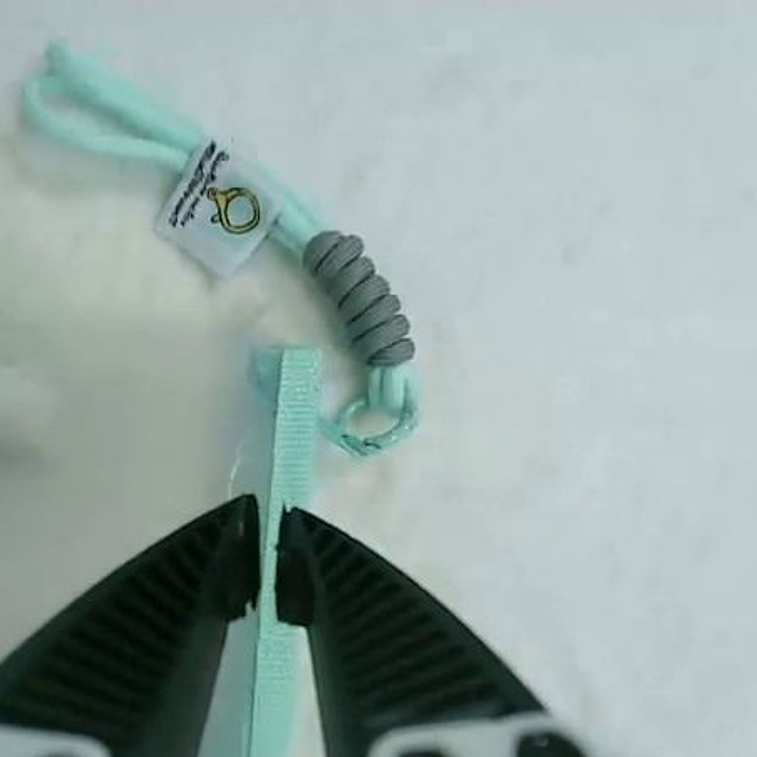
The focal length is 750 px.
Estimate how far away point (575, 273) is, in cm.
23.1
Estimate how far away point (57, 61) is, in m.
0.224
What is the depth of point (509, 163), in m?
0.234
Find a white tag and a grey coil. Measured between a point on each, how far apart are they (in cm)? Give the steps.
White tag: at (223, 208), depth: about 22.1 cm
Grey coil: at (375, 325), depth: about 21.1 cm
Gap in the image plane: about 5.6 cm
Depth gap = 22.1 - 21.1 = 1.0 cm
Straight-line distance = sqrt(gap in the image plane^2 + depth gap^2) = sqrt(5.6^2 + 1.0^2) = 5.7 cm
